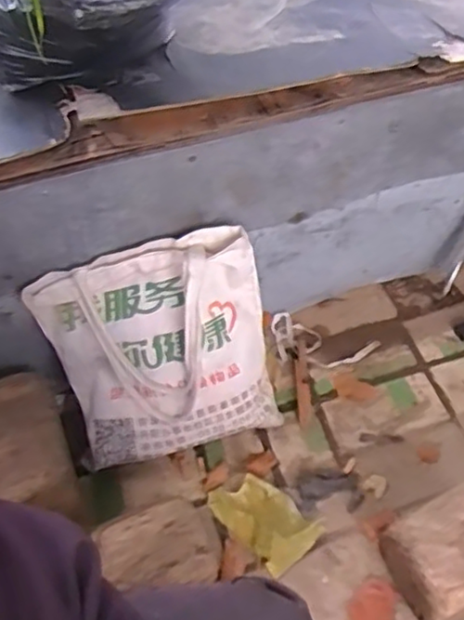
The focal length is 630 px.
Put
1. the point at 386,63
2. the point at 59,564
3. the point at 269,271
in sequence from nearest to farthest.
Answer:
the point at 59,564 → the point at 386,63 → the point at 269,271

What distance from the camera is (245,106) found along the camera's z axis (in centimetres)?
80.3

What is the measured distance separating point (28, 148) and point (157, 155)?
16.2 centimetres

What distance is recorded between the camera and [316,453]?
103.7 centimetres

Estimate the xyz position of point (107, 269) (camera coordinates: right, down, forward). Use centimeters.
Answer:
(-17.6, -6.3, 89.6)

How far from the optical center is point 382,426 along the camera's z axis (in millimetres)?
1067

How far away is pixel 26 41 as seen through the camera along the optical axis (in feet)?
2.383

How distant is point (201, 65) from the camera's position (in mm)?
879

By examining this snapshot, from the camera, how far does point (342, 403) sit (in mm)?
1092

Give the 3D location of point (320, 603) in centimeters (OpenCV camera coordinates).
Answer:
(11.8, 37.1, 92.0)

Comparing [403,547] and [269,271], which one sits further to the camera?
[269,271]

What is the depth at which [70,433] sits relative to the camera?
45.33 inches

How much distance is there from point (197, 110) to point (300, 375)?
0.515 metres

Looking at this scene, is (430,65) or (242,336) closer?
(430,65)

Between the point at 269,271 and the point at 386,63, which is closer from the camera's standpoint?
the point at 386,63

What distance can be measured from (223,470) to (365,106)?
0.588m

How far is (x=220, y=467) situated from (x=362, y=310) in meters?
0.394

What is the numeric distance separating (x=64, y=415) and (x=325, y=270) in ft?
1.698

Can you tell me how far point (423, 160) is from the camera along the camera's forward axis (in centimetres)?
100.3

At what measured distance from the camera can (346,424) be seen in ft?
3.510

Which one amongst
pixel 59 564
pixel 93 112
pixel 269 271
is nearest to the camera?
pixel 59 564

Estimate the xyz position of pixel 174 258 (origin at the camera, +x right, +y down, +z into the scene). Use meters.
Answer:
(-0.079, -0.076, 0.883)

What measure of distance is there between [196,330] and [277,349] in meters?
0.291
